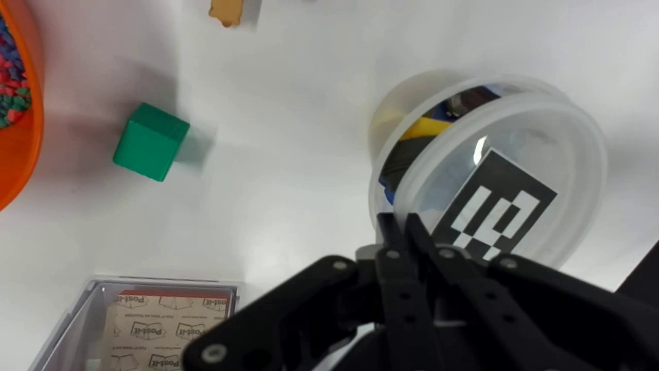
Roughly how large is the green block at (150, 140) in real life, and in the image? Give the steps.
Physical size ≈ 4.0 cm
Endpoints: (135, 172), (164, 112)
Apparent size = √((164 - 135)² + (172 - 112)²) = 67 px
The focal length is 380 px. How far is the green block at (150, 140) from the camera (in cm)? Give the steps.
Depth = focal length × physical size / apparent size = 380 × 4.0 / 67 = 22.7 cm
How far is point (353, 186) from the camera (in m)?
0.27
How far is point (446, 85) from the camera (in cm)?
24.5
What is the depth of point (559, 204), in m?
0.19
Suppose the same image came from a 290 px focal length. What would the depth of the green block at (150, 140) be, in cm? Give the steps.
Depth = focal length × physical size / apparent size = 290 × 4.0 / 67 = 17.3 cm
